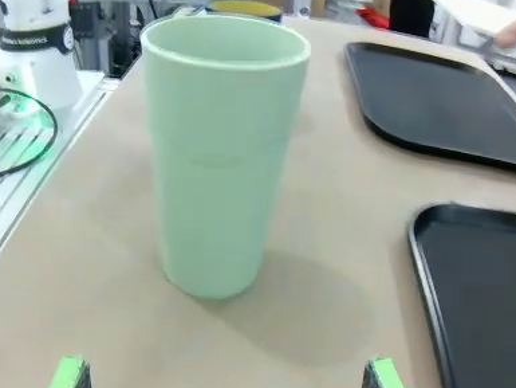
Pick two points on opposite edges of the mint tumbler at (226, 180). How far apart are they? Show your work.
Real span ≈ 17.8 cm
Opposite edges: (226, 15), (226, 298)
Span in the image = 298 - 15 = 283 px
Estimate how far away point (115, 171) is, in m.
0.421
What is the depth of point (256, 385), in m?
0.269
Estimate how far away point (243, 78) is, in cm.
21.0
